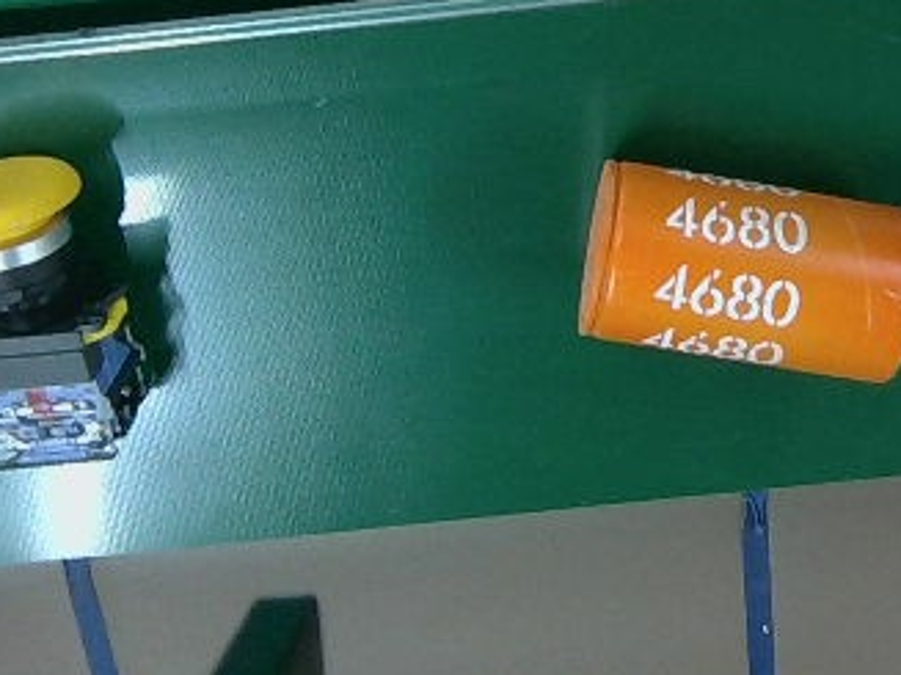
Say the yellow button at (1, 202) is blown rightward. Does it drift toward the middle or the edge of the image? the middle
If this photo were rotated a quarter turn clockwise, would the orange cylinder at (703, 265) end up below or above the yellow button at (1, 202)? below
If someone looks at a mirrored copy of this photo, which side, right or left, should they search for the orange cylinder at (703, 265)? left
